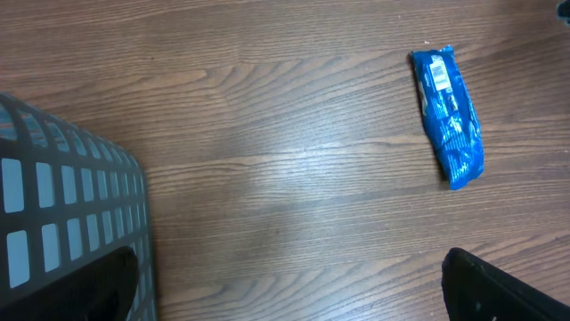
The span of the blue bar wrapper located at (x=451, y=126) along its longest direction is 18.3 cm.
